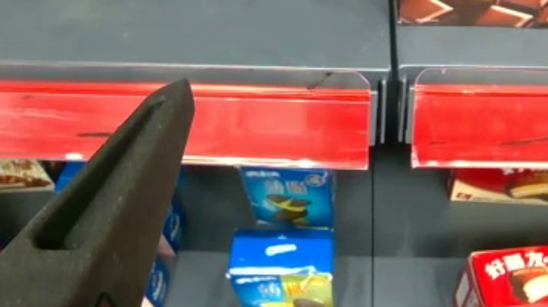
The spot at pixel x=385, y=43 vs the spot at pixel x=27, y=207, which is nearer the lens? the spot at pixel x=385, y=43
what depth is the spot at pixel x=443, y=43 at
Use centimetres. No need to be exact. about 22 centimetres
Could you check if the spot at pixel x=485, y=8 is closer to the camera than 30 centimetres? Return a boolean. true
How do the spot at pixel x=358, y=8 and the spot at pixel x=295, y=185 compare, which is closer to the camera? the spot at pixel x=358, y=8
Give me the depth of the spot at pixel x=392, y=210. Use centimetres. No need to be exact. about 59 centimetres
